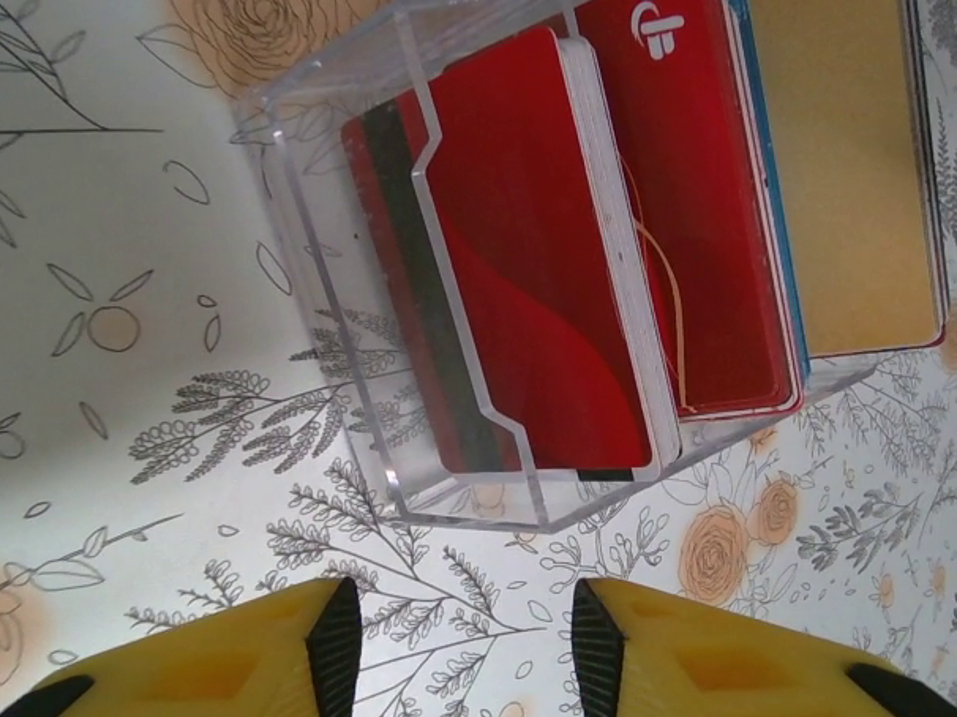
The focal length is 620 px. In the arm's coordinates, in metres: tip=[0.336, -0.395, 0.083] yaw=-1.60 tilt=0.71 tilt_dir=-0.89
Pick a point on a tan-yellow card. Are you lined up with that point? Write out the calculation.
Tan-yellow card: at (839, 174)
Spot straight below the gripper: (323, 524)
Error right in the image ≈ 0.082 m
Error up in the image ≈ 0.073 m
Image right, in the arm's axes = (cos(yaw), sin(yaw)) = (cos(-1.60), sin(-1.60)) = (-0.029, -1.000)
Image up, in the arm's axes = (-sin(yaw), cos(yaw)) = (1.000, -0.029)
Move = error right × image right + error up × image up = 0.082 × (-0.029, -1.000) + 0.073 × (1.000, -0.029) = (0.071, -0.084) m
New position = tip + move = (0.336, -0.395) + (0.071, -0.084) = (0.407, -0.479) m
Distance to move = √(0.071² + (-0.084)²) = 0.110 m
Lined up (within 0.02 m)? 0.110 ≥ 0.02, so no
